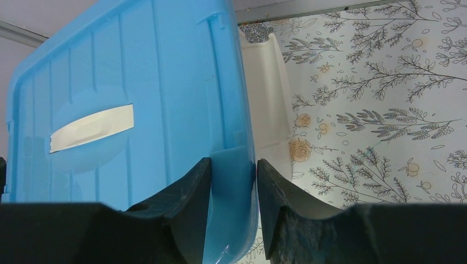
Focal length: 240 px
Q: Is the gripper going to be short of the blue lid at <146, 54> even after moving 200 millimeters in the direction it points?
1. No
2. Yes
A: 1
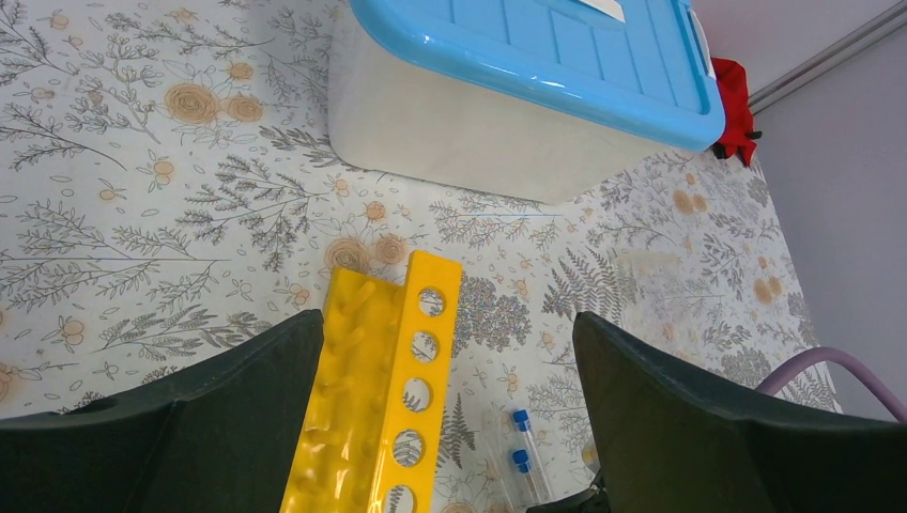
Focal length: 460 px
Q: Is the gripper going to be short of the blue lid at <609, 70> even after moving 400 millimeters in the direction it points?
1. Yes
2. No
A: 2
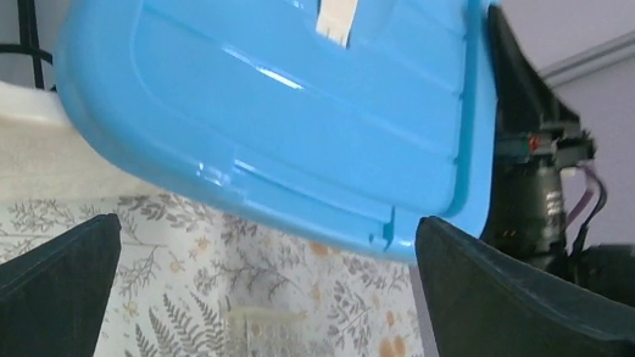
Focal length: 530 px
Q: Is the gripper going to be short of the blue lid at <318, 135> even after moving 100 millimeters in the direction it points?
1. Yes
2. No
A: 2
